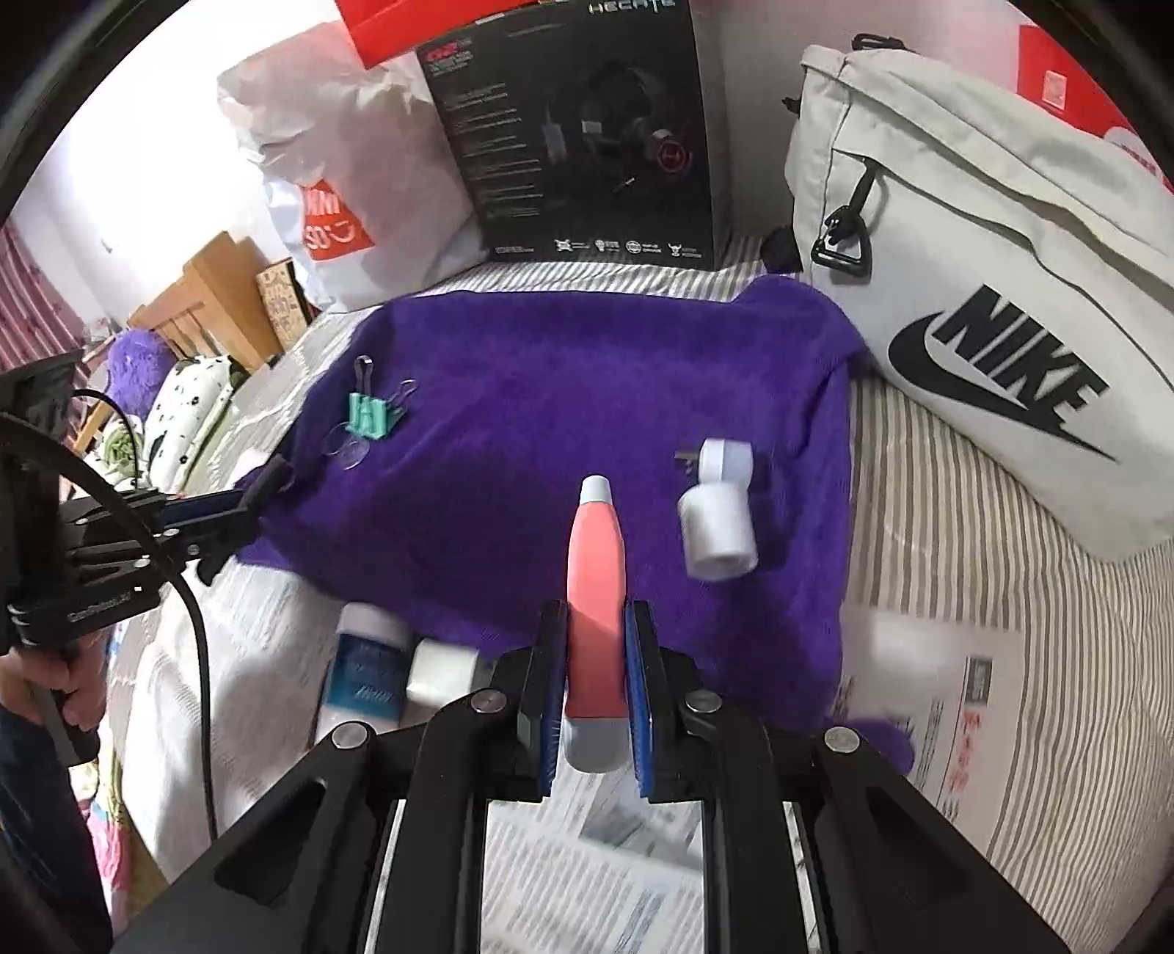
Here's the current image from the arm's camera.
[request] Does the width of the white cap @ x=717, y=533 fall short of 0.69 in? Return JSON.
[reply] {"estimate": false}
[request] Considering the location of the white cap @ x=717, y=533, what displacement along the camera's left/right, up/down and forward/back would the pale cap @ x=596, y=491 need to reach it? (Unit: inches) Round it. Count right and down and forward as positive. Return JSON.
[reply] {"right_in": 2, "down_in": 1, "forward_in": 1}
